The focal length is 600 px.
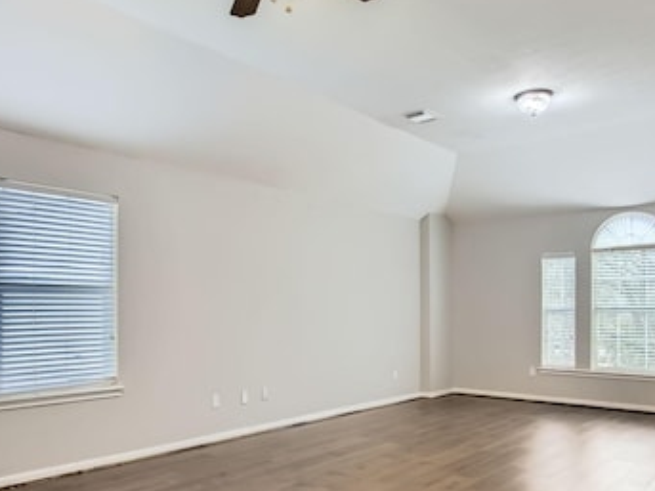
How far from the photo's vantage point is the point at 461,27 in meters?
3.78

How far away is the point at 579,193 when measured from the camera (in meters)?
7.05

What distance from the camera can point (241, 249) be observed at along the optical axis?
18.4 feet

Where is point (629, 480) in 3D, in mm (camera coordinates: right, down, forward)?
(2092, 1637, 4073)

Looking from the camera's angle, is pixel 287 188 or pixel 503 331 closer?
pixel 287 188

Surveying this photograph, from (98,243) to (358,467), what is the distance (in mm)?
2630

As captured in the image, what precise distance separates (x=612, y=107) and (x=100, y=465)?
16.7ft

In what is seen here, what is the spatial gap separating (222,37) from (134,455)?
3.17 meters

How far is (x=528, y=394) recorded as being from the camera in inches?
303

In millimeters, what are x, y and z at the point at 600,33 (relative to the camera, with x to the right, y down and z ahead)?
(1664, -1279, 3857)

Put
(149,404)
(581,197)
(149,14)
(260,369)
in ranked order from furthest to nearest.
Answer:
(581,197), (260,369), (149,404), (149,14)

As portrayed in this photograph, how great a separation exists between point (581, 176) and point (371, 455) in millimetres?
3939

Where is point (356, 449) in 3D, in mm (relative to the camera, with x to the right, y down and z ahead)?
(241, 1747, 4948)

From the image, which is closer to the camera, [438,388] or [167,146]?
[167,146]

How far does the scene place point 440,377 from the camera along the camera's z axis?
26.4 ft

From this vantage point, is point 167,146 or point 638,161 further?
point 638,161

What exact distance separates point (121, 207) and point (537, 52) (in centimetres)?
322

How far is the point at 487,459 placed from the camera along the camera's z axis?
15.2 feet

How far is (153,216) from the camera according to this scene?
16.1ft

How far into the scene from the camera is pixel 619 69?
444 cm

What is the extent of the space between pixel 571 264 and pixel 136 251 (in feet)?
17.6

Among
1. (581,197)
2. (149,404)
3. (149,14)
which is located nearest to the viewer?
(149,14)

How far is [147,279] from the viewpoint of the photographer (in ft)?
15.8
